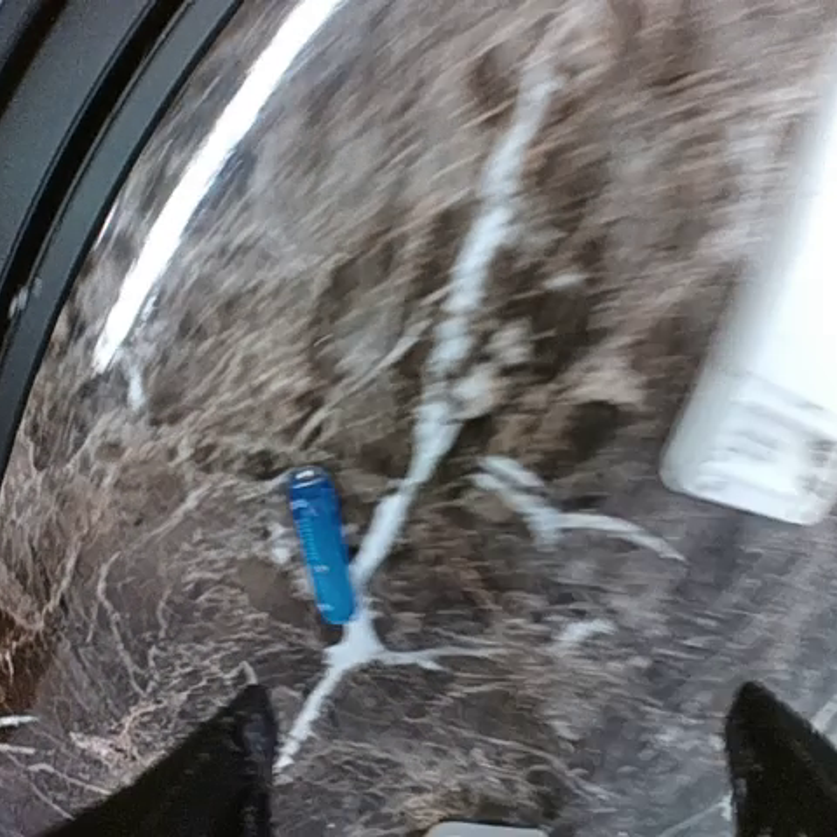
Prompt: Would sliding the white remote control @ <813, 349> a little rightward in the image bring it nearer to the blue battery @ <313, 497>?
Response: no

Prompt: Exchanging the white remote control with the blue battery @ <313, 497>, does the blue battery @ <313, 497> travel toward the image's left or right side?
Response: right

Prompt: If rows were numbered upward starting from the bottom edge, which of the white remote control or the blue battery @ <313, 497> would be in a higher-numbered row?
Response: the white remote control

